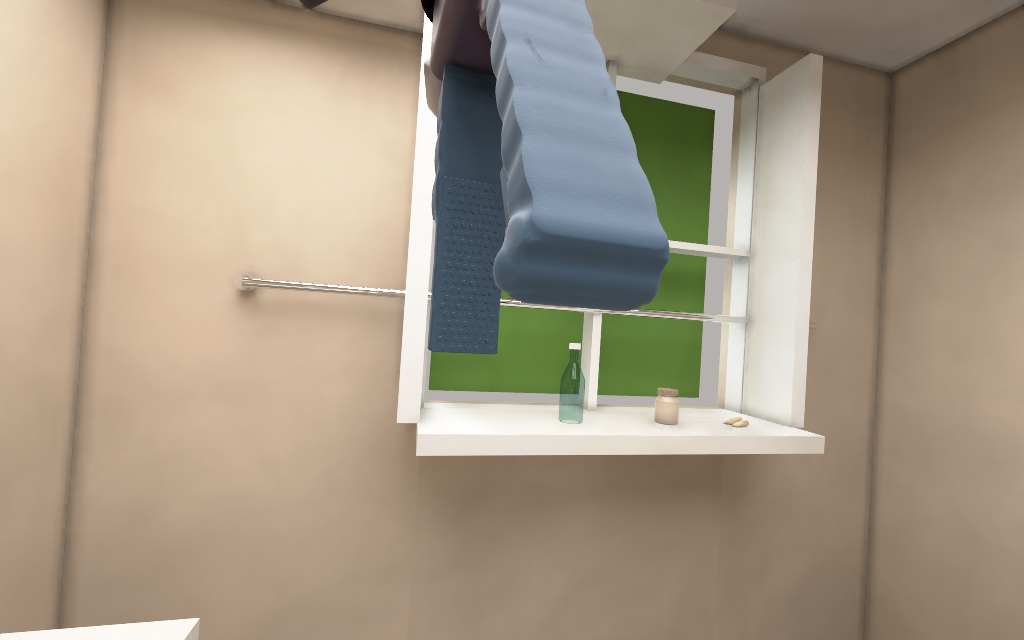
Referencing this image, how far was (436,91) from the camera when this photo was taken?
26.7cm

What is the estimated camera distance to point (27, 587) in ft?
3.320

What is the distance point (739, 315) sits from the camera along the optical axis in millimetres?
1536

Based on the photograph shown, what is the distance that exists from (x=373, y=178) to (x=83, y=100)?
0.713 meters

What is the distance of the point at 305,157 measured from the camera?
4.093 feet

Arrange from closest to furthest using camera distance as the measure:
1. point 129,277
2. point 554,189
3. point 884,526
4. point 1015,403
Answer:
1. point 554,189
2. point 129,277
3. point 1015,403
4. point 884,526

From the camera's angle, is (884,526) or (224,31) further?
(884,526)

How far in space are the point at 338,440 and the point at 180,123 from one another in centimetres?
99.4

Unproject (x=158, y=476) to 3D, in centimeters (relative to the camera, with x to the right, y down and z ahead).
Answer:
(-97.0, 42.9, 116.3)

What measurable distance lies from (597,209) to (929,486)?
2156 mm

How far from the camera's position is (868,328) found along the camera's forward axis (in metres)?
1.719

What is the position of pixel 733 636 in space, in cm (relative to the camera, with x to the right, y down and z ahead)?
(82.2, 117.5, 157.3)

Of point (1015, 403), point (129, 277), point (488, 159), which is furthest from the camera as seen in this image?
point (1015, 403)

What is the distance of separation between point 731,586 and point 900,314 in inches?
48.54

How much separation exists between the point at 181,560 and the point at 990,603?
245.8 cm

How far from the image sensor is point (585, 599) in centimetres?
144.2

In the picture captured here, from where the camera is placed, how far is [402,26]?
1.296 meters

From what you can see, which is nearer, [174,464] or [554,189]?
[554,189]

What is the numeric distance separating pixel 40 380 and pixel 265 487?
0.574 metres

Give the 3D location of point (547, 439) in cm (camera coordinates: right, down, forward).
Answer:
(8.6, 28.9, 102.6)

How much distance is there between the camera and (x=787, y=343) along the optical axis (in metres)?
1.337

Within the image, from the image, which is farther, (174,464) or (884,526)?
(884,526)

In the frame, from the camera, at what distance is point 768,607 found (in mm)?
1608
